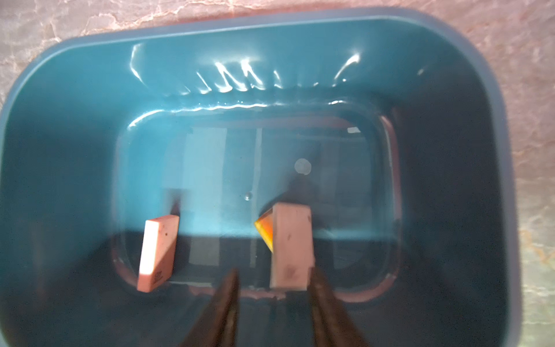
If someone accidentally deleted half the image and the pink eraser @ [160, 228] vanished, which half went, left or right?
left
If a detector's box slid from the pale eraser @ [295, 272] onto the pink eraser @ [160, 228] by mistake, did it slide right or left?
left
